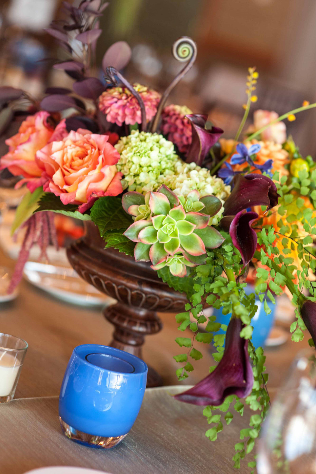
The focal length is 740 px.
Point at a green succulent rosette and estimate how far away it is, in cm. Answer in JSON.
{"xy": [172, 228], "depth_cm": 81.0}
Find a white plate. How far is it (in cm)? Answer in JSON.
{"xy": [64, 284], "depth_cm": 126.6}
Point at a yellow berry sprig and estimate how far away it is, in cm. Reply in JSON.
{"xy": [250, 97], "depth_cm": 100.3}
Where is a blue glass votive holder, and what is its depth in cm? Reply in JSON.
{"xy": [101, 395], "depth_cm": 78.0}
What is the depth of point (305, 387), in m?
0.690
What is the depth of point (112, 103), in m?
0.918
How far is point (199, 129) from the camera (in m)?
0.897
